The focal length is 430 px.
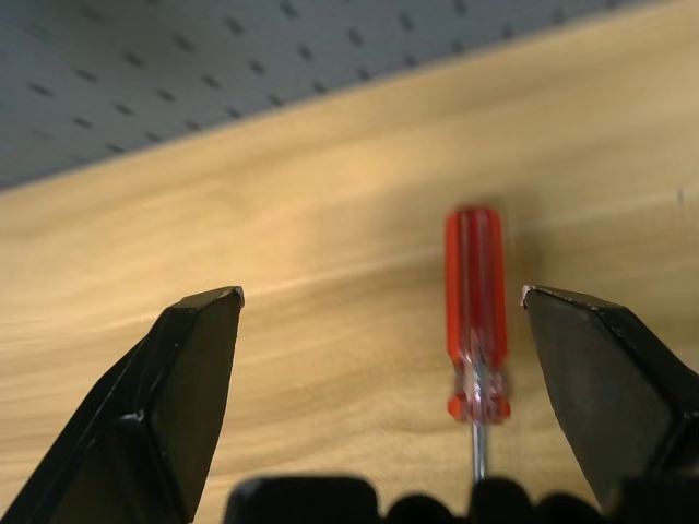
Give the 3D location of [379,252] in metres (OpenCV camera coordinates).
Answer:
(0.014, -0.005, 0.202)

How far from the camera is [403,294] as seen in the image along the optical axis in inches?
7.61

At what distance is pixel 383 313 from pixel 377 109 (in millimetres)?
110

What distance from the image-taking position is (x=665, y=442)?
62 mm

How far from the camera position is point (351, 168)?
222 mm

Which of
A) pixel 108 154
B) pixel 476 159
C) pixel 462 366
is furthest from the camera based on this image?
pixel 108 154

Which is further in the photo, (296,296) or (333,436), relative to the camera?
(296,296)

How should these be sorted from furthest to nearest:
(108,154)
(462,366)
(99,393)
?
(108,154)
(462,366)
(99,393)

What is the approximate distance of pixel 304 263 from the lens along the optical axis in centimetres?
21.2

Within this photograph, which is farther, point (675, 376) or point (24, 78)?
point (24, 78)

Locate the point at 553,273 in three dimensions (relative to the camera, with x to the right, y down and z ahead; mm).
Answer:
(84, 4, 177)

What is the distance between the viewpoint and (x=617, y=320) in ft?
0.245

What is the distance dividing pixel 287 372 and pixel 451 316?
0.078 m

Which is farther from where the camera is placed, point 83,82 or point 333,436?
point 83,82

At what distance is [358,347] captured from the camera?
0.192m

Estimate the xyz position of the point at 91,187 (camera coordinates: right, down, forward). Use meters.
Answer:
(-0.162, -0.049, 0.269)

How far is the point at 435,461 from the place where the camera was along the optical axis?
16.9 cm

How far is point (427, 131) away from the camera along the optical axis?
0.216m

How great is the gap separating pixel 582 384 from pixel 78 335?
0.252 meters

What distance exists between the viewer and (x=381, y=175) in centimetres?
21.6

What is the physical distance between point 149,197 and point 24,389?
0.419ft

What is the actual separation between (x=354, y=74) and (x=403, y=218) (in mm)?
83

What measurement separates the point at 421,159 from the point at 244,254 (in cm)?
10.2
